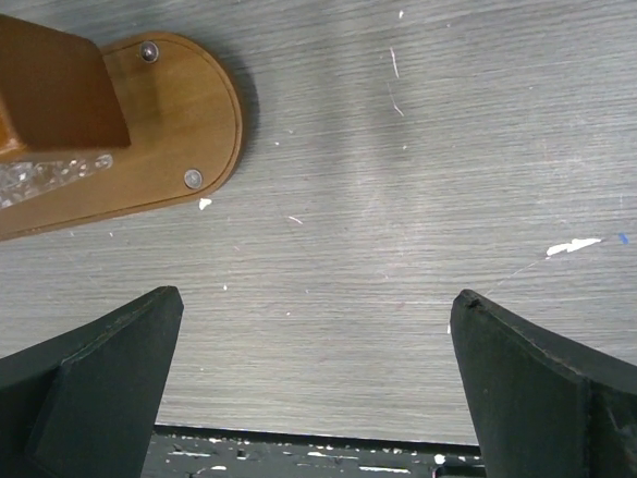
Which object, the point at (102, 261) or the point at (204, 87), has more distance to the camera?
the point at (102, 261)
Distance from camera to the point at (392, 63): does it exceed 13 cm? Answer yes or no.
yes
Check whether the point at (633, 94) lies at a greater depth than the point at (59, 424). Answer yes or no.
yes
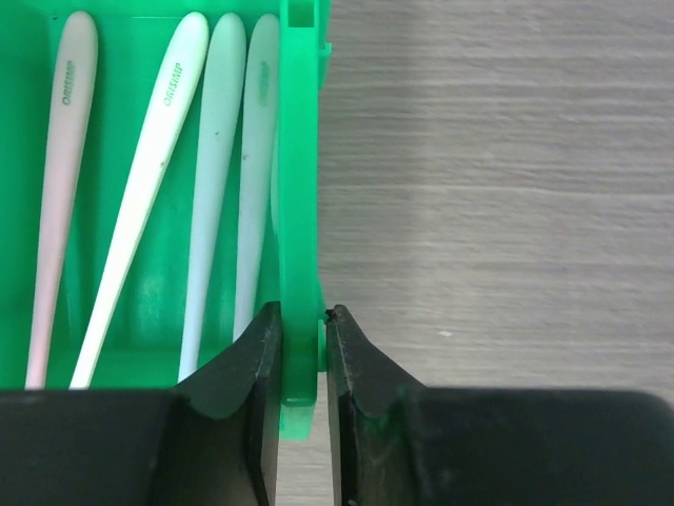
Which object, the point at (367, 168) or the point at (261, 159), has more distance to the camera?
the point at (367, 168)
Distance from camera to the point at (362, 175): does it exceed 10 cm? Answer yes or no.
yes
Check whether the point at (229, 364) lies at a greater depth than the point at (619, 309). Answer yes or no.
no
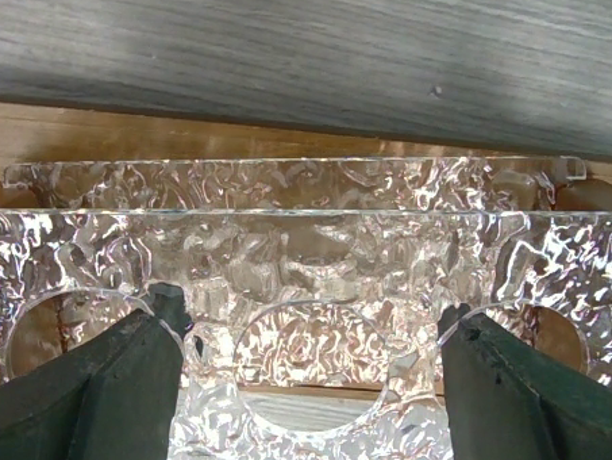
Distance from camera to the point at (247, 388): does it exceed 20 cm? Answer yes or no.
no
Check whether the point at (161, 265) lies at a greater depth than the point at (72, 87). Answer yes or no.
no
